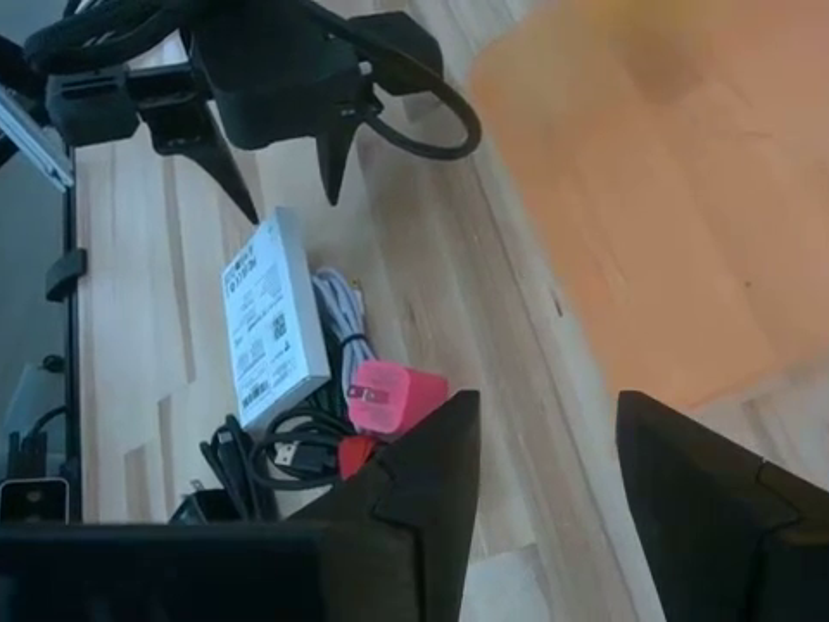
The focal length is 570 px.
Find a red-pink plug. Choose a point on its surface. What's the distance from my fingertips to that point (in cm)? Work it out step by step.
Where the fingertips would meet: pixel (553, 412), depth ≈ 10.9 cm
Red-pink plug: pixel (398, 394), depth ≈ 27.6 cm
Ahead = object depth - fingertip depth = 27.6 - 10.9 = 16.7 cm
Right of the fingertips ≈ -6.0 cm
Down from the fingertips ≈ 2.0 cm
Total distance = sqrt(ahead^2 + right^2 + down^2) = sqrt(16.7^2 + (-6.0)^2 + 2.0^2) = 17.9 cm
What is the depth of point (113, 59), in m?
0.24
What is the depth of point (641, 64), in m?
0.30
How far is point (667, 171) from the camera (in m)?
0.28
